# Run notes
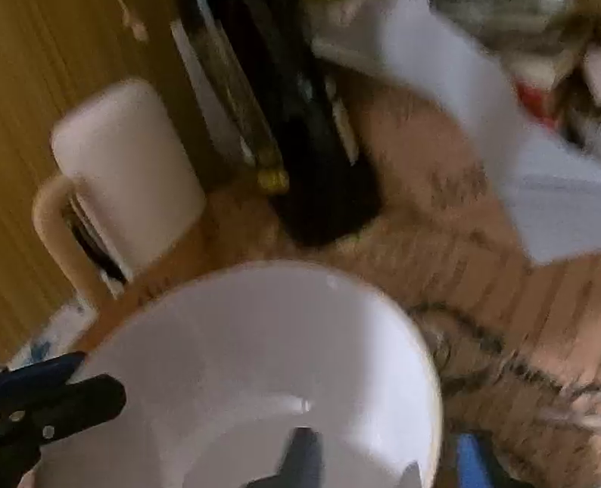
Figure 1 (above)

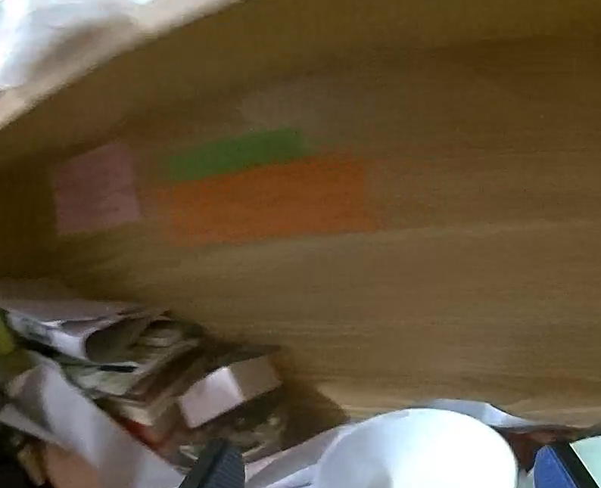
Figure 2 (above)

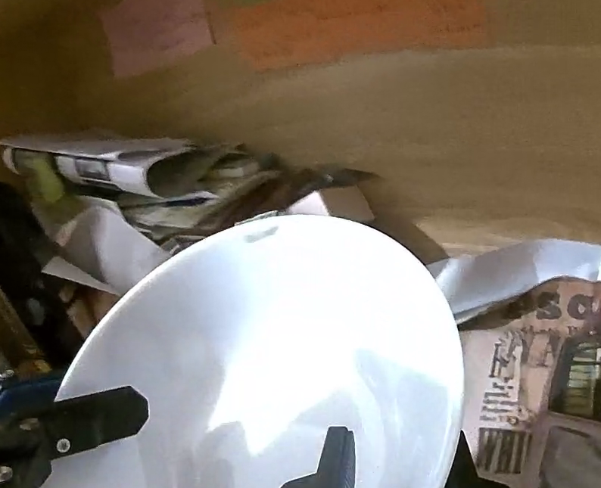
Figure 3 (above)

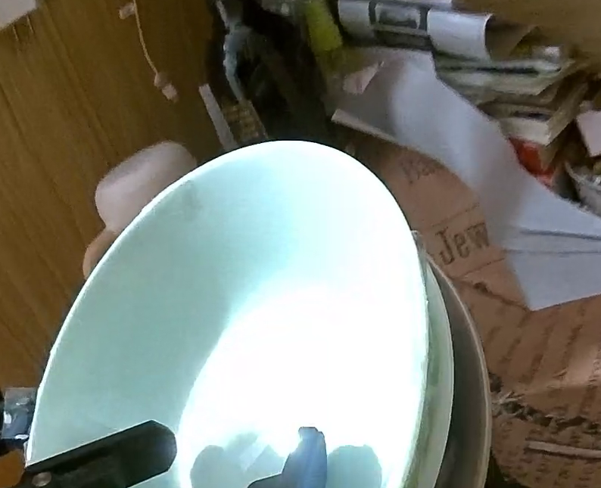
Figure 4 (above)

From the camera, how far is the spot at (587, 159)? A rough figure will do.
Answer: Close to 30 cm.
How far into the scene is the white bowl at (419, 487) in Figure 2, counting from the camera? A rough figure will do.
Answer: The depth is 32 cm.
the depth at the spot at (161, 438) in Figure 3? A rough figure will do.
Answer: About 16 cm from the camera.
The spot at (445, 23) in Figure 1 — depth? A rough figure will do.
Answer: Close to 26 cm.
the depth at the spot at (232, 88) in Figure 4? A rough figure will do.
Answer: 29 cm.
